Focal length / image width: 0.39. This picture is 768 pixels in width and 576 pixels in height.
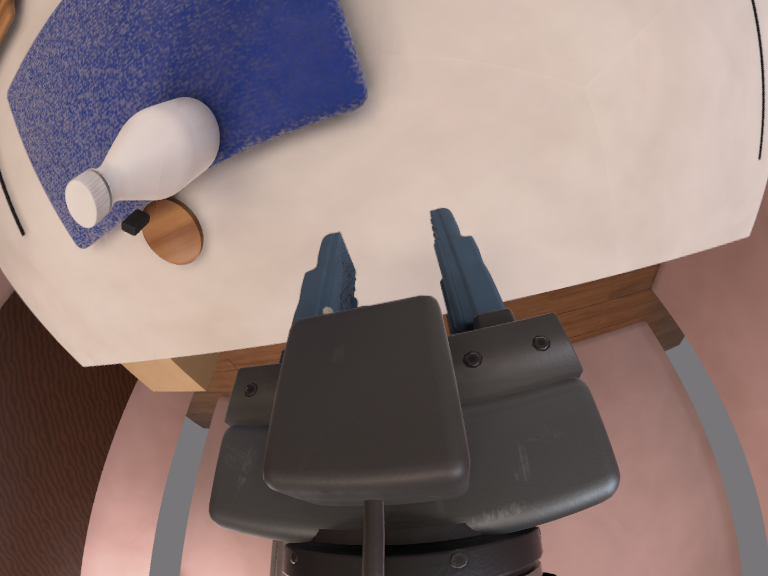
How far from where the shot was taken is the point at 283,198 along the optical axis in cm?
29.7

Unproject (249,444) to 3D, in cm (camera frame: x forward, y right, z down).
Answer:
(6.2, -3.4, 3.9)

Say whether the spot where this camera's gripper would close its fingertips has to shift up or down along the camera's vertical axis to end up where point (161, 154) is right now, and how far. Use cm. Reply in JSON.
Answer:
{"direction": "up", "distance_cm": 6.8}

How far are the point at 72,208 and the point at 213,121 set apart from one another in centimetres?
13.9

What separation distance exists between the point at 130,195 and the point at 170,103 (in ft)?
0.272

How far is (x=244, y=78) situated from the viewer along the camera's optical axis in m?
0.184

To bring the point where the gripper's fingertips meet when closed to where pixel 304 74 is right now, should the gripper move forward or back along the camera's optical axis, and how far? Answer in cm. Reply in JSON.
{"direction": "forward", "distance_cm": 3.1}

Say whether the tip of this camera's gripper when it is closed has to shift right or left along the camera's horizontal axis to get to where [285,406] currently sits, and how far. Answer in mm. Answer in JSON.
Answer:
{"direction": "left", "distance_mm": 20}

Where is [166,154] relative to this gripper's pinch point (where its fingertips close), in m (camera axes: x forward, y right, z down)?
(-0.002, -0.156, -0.069)

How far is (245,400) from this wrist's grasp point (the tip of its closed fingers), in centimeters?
10.9

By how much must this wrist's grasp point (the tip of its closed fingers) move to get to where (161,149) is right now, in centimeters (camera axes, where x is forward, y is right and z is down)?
(-0.7, -15.8, -7.2)

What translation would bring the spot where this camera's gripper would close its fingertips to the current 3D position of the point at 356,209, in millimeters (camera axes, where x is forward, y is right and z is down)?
(153, -33, -60)

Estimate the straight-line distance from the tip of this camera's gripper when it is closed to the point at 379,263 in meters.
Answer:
0.201

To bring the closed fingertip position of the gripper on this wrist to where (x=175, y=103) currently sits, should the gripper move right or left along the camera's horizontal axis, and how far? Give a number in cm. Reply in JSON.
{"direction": "left", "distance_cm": 16.9}

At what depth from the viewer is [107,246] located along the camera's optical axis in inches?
12.55

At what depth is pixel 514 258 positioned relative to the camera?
352 mm

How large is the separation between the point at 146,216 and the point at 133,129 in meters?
0.084

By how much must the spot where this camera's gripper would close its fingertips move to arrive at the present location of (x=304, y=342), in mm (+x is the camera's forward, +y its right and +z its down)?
(-102, -19, 35)

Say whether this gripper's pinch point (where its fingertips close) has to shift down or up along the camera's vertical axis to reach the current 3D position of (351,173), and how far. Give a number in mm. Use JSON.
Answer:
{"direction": "up", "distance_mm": 91}

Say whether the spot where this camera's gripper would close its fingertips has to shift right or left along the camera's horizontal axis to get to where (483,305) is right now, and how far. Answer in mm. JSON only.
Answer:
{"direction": "right", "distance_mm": 28}
